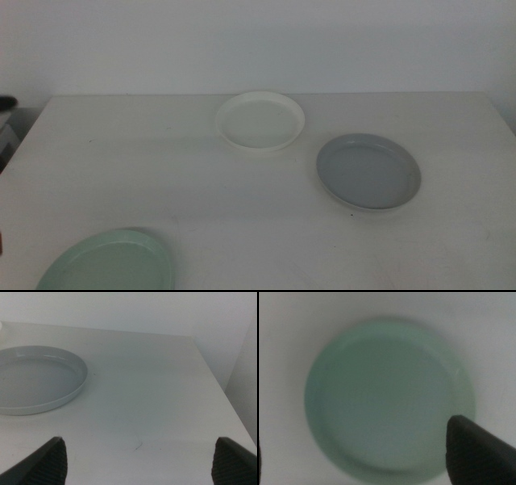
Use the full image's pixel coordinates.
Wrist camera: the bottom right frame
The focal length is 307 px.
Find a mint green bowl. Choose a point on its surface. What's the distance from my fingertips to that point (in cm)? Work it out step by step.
Where the fingertips would meet: pixel (355, 442), depth ≈ 11.9 cm
Mint green bowl: pixel (390, 400), depth ≈ 35.3 cm
Forward = object depth − fingertip depth = 35.3 − 11.9 = 23.4 cm
Right of the fingertips ≈ 4.7 cm
Down from the fingertips ≈ 1.2 cm
Distance = √(forward² + right² + down²) = √(23.4² + 4.7² + 1.2²) = 23.9 cm
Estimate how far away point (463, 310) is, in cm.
39.5
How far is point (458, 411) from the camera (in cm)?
35.4
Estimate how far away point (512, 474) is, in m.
0.076
